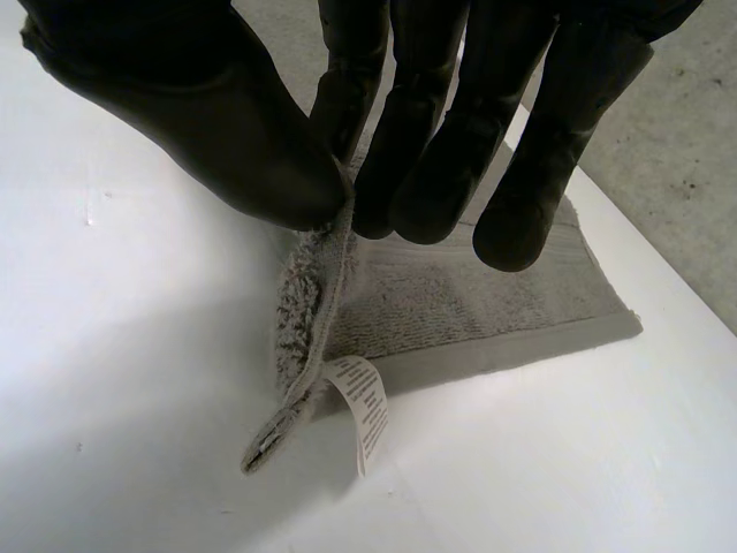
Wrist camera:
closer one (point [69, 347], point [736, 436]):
Point [69, 347].
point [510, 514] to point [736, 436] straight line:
290 millimetres.
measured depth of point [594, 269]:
423 millimetres.
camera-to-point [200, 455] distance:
148 millimetres.
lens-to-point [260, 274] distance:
204 millimetres.
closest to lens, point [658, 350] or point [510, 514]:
Point [510, 514].
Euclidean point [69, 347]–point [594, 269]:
417 millimetres.
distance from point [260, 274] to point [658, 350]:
361 millimetres.
